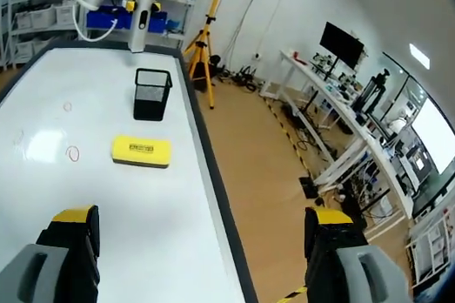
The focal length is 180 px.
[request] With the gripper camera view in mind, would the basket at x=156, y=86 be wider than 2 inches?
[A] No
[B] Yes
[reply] B
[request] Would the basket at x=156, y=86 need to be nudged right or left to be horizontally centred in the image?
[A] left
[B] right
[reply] B
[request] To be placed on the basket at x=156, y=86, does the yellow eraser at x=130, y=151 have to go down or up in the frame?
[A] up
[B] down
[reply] A
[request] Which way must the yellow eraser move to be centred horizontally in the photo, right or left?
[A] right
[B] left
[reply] A
